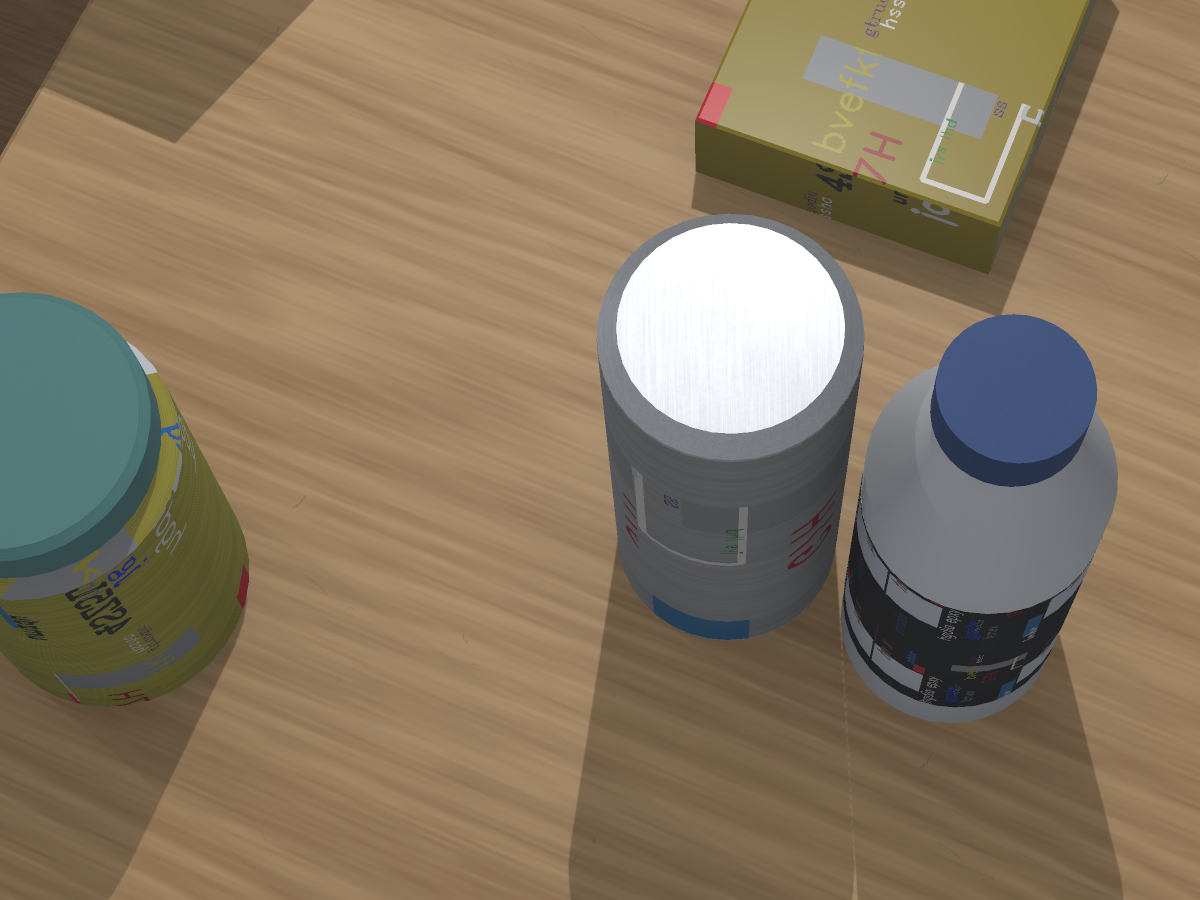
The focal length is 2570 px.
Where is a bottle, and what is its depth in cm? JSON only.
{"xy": [977, 521], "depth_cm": 50.0}
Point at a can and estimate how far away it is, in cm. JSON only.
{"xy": [729, 420], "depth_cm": 49.9}
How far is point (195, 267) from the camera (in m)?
0.66
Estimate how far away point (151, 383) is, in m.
0.55
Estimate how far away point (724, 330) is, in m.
0.51
